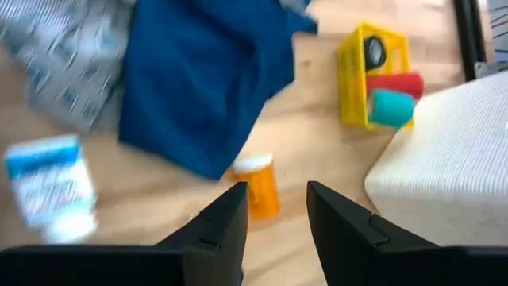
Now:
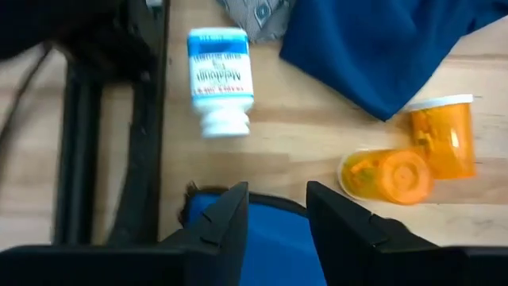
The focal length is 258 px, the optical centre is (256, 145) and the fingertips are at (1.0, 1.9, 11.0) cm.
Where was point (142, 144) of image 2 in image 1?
out of view
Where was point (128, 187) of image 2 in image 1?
out of view
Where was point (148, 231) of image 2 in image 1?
out of view
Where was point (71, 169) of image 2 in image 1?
out of view
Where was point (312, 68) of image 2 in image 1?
[152, 149]
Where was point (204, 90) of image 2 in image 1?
[37, 210]
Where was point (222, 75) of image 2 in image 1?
[56, 189]
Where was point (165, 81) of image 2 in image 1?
out of view
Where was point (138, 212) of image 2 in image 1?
out of view
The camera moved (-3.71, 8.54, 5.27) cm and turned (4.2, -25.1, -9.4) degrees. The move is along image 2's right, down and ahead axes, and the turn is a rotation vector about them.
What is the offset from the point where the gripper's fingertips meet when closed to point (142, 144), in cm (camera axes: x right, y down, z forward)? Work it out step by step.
Match in image 1: out of view, so can't triangulate
Depth by eye ≈ 19.8 cm
Right of the camera = (x - centre x) × depth / focal length = (142 - 256) × 19.8 / 258 = -8.7 cm
Down from the camera = (y - centre y) × depth / focal length = (144 - 145) × 19.8 / 258 = -0.1 cm
Offset = (right, down, depth) - fingertips = (-8.7, -0.1, 19.8) - (1.0, 1.9, 11.0) = (-9.7, -2.0, 8.8) cm
Between the fingers? no
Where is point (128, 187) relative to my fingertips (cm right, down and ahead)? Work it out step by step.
Match in image 1: out of view, so can't triangulate
Depth by eye ≈ 18.7 cm
Right of the camera = (x - centre x) × depth / focal length = (128 - 256) × 18.7 / 258 = -9.3 cm
Down from the camera = (y - centre y) × depth / focal length = (187 - 145) × 18.7 / 258 = 3.0 cm
Offset = (right, down, depth) - fingertips = (-9.3, 3.0, 18.7) - (1.0, 1.9, 11.0) = (-10.3, 1.1, 7.7) cm
Between the fingers? no
